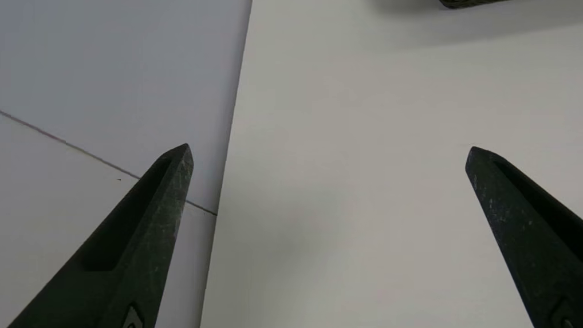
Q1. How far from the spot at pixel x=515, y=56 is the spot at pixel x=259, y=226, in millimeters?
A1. 319mm

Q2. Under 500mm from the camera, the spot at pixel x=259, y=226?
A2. yes

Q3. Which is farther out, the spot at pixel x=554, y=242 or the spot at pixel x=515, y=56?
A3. the spot at pixel x=515, y=56

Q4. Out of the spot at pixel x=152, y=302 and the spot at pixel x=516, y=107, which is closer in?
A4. the spot at pixel x=152, y=302

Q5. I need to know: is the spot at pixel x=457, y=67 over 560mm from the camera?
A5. no

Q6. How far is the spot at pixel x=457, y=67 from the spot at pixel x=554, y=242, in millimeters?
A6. 351mm

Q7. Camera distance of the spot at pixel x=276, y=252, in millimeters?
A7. 383mm

